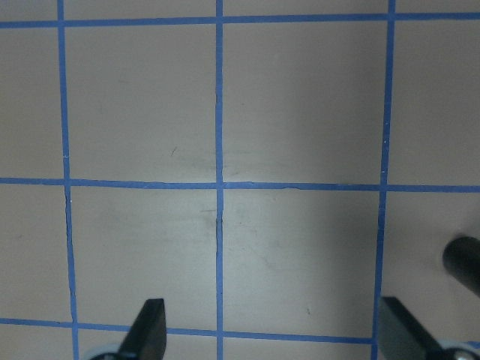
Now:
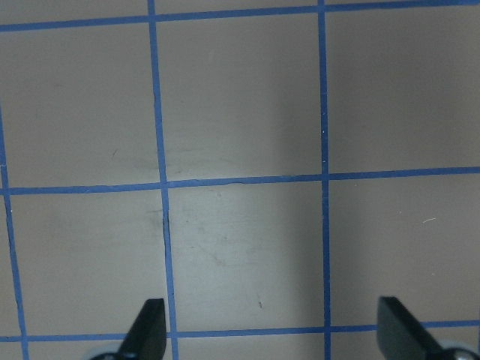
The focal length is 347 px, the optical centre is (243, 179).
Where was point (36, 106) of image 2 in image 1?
[101, 102]
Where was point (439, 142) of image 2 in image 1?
out of view
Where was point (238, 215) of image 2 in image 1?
[291, 220]
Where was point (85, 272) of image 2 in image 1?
[138, 266]
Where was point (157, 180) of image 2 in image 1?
[214, 180]
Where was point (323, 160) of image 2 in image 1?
[382, 171]
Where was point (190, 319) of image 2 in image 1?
[236, 319]
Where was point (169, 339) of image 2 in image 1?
[215, 337]
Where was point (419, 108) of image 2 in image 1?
out of view
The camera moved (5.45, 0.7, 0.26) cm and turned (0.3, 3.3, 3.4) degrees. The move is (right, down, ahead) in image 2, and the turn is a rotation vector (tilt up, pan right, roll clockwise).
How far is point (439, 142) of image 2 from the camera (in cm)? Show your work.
Same point in image 1: out of view, so can't triangulate
Depth: about 50.6 cm
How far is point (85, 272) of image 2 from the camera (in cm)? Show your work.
Same point in image 1: (138, 266)
Lens distortion: small
Without the rotation = (138, 266) rotated by (-0.3, -3.3, -3.4) degrees = (121, 276)
Disparity in x = 121 - 85 = 36 px
Pixels from centre = 121 - 243 = -122 px
Depth = (focal length * move right - pixels from centre * move ahead) / disparity = (347 * 5.45 - (-122) * 0.26) / 36 = (1891.15 - (-31.72)) / 36 = 1922.87 / 36 = 53.4 cm
